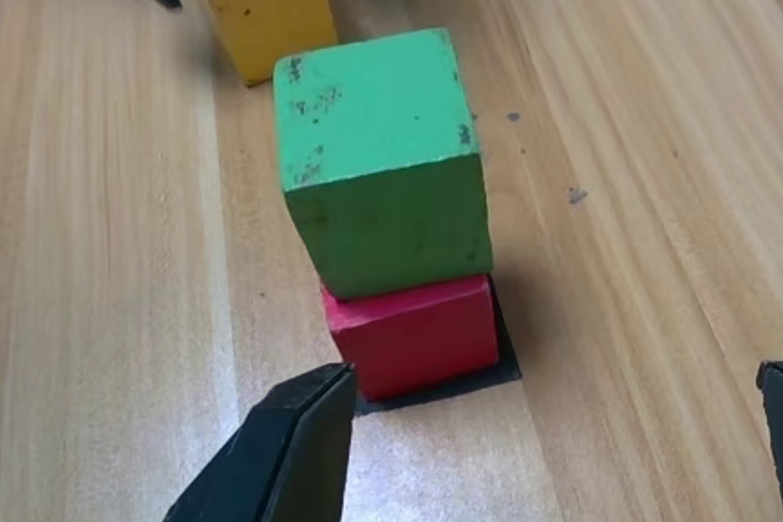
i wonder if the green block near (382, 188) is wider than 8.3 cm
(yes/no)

No

